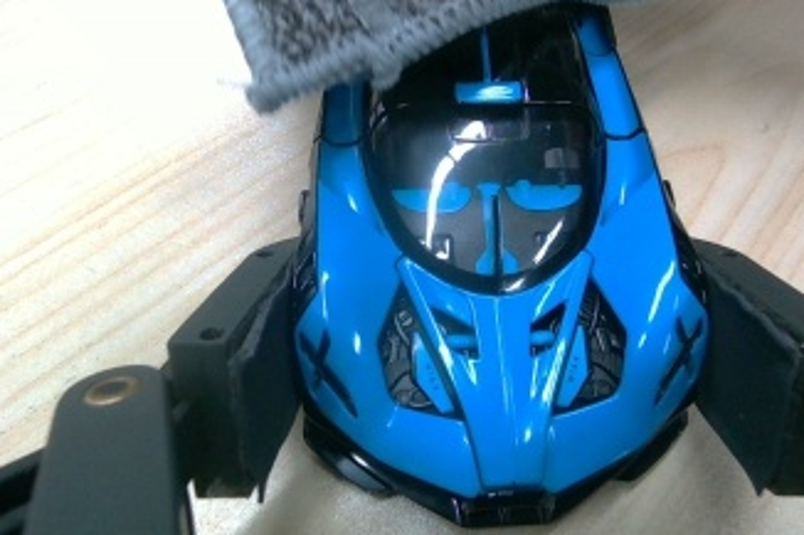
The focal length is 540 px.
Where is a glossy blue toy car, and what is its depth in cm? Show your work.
Position in the image: (501, 314)
Opposite edges: (297, 353), (674, 215)
Size in the image = √((674 − 297)² + (353 − 215)²) = 401 px
Actual size ≈ 6.0 cm
Depth = focal length × actual size / size in the image = 540 × 6.0 / 401 = 8.1 cm
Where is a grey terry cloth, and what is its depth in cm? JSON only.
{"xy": [341, 8], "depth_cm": 8.4}
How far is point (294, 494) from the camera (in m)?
0.09
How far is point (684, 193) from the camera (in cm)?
12.7
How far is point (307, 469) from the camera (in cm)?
9.5
